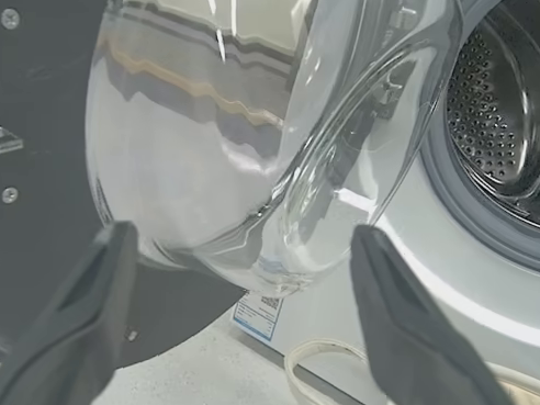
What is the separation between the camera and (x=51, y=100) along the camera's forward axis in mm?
219

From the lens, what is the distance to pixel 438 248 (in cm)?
62.2

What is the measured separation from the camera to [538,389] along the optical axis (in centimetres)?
57.5

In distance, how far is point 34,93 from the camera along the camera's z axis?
21.2 centimetres

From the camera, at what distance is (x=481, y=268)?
1.984ft

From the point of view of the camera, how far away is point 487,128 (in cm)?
91.0

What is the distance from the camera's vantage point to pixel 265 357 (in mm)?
808

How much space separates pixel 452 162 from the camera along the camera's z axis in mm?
573
